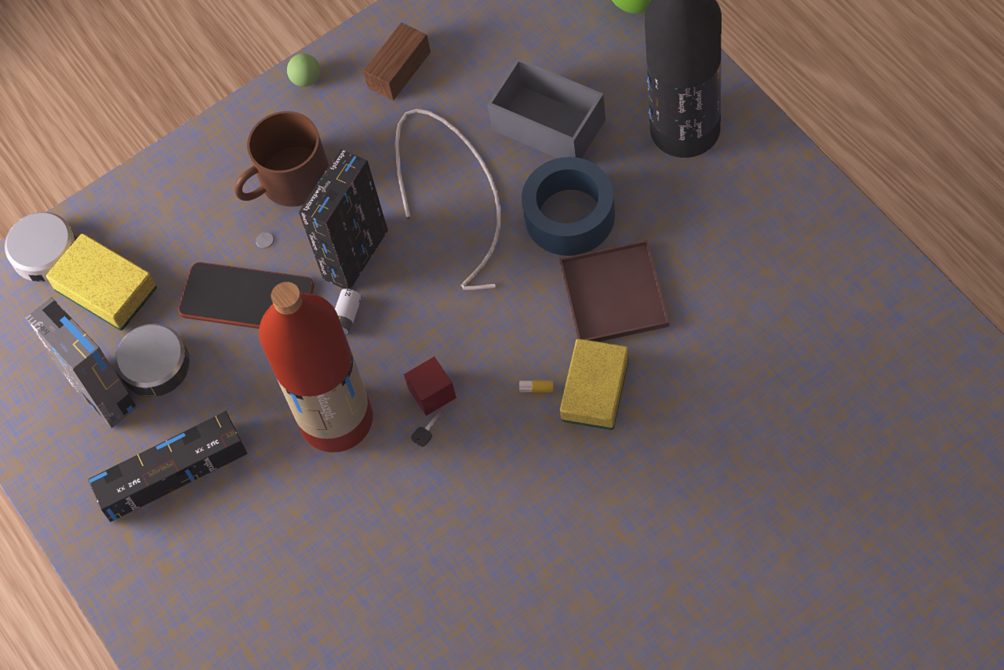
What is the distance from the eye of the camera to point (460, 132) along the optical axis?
2465 mm

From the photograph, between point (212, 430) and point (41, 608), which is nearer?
point (212, 430)

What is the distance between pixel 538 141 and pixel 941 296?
52.7cm

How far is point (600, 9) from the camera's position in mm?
2536

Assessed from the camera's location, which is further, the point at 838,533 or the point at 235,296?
the point at 235,296

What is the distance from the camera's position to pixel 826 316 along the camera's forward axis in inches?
90.75

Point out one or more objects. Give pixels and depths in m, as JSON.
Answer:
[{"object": "bin", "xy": [546, 111], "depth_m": 2.469}]

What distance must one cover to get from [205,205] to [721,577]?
0.806 m

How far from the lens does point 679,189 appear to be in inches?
94.58

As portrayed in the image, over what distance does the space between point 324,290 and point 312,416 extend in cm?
23.7

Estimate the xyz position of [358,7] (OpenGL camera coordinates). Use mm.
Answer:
(-264, 601, -3583)

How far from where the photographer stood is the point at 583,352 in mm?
2280

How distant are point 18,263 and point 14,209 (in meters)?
1.093

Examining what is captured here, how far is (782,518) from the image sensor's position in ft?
7.207

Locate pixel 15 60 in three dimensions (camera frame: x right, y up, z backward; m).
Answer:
(-0.898, 0.506, -3.602)

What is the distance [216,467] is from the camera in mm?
2286

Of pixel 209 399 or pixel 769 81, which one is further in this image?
pixel 769 81

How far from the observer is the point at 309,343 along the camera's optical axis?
2066mm
